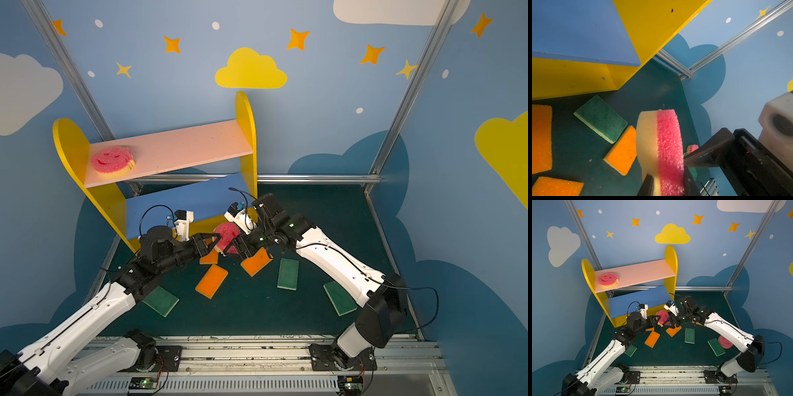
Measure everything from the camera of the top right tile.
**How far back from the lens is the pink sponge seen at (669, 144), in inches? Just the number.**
3.2

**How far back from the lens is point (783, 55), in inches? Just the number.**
22.3

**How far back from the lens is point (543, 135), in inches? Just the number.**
8.2

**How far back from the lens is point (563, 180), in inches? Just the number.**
8.4

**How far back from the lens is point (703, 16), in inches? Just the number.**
21.2

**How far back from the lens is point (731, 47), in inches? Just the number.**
28.3

